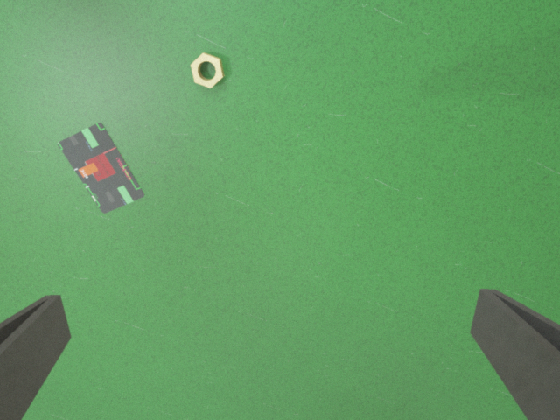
- From where the camera stands, is the nut seen at (199, 74) or the point at (545, 313) closer? Format: JSON
- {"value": "nut seen at (199, 74)"}
- From where the camera stands, is the point at (113, 12) or the card seen at (101, 168) closer? Format: JSON
- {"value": "point at (113, 12)"}
- From where the camera stands, is the point at (189, 405) or the point at (497, 72) closer? Format: JSON
- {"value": "point at (497, 72)"}
- From where the camera stands, is the point at (212, 350) or the point at (469, 94) closer? Format: JSON
- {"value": "point at (469, 94)"}
- How far back from the lens is the point at (549, 293)? Report lengths in mm. Format: JSON
- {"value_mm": 448}
- I need the actual distance from the point at (549, 293) to the nut seen at (199, 74), not the on-screen one. Report lengths in mm. Format: JSON
- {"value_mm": 450}
- how far between the point at (469, 94) and the card seen at (101, 168)
Report lengths in mm. Format: JSON
- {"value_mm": 364}
